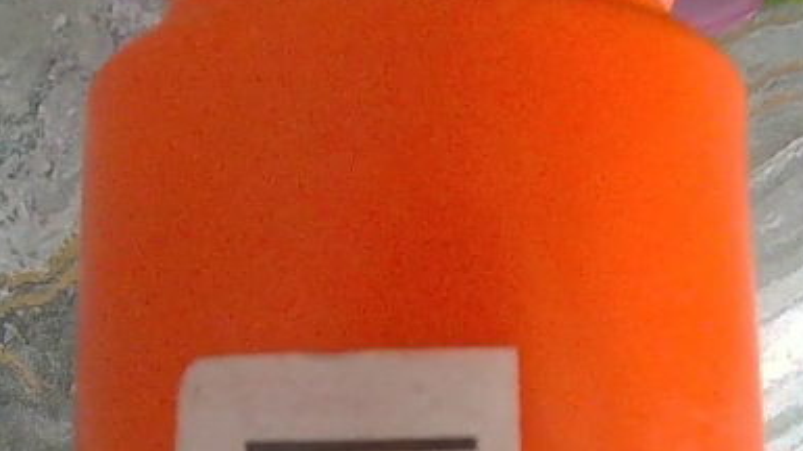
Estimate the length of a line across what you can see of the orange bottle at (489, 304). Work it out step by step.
Real size: about 5.3 cm
Edges: (82, 304), (756, 304)
Apparent size = 756 - 82 = 674 px
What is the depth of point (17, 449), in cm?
11.1
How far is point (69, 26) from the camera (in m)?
0.106
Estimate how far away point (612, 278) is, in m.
0.056
